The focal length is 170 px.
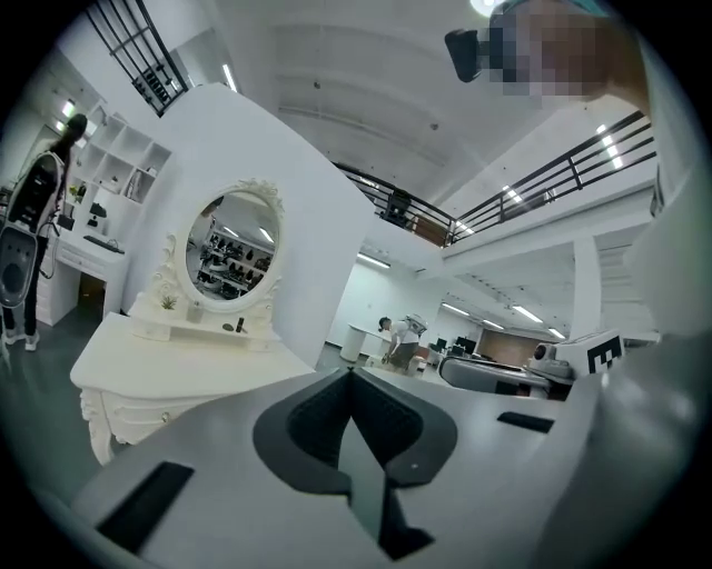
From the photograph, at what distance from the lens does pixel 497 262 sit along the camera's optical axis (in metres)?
1.91

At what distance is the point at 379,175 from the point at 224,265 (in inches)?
228.75

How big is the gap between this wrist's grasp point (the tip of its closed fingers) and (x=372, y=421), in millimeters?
40

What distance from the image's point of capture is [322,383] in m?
0.08

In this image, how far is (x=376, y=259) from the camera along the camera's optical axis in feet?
12.31

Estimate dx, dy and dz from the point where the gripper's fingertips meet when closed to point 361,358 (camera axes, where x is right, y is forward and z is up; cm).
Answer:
(16.6, 347.8, -161.8)

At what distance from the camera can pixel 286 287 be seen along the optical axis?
1146 mm

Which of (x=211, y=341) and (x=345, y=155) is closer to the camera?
(x=211, y=341)

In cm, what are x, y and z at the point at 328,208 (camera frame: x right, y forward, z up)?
(-20.0, 129.2, 62.1)

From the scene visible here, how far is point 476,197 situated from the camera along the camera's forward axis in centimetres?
366.3

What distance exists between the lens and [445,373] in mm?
132

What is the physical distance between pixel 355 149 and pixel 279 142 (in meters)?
4.28

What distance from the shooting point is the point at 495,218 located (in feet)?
7.41

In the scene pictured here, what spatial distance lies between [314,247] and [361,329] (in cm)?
253.1

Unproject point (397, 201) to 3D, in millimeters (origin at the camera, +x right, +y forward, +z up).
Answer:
(929, 3245, 1734)

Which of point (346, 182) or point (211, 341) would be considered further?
point (346, 182)

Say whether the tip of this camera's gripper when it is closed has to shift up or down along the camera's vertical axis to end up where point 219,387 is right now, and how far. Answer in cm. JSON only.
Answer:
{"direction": "down", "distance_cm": 28.7}

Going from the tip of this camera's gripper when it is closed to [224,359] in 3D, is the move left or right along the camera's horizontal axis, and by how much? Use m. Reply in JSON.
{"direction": "left", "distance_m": 0.556}

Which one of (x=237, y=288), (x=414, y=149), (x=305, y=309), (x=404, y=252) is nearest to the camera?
(x=237, y=288)

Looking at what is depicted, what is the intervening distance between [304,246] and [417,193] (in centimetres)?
531.7

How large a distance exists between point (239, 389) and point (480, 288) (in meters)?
4.29

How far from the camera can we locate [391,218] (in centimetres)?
320.3

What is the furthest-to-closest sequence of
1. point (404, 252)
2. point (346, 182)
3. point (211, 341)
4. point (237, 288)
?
point (404, 252) → point (346, 182) → point (237, 288) → point (211, 341)

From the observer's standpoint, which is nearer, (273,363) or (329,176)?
(273,363)

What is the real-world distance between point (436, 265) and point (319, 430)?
11.721ft

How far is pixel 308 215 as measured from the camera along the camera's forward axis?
1.24m

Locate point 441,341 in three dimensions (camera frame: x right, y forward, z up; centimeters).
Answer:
(258.2, 447.2, -169.5)
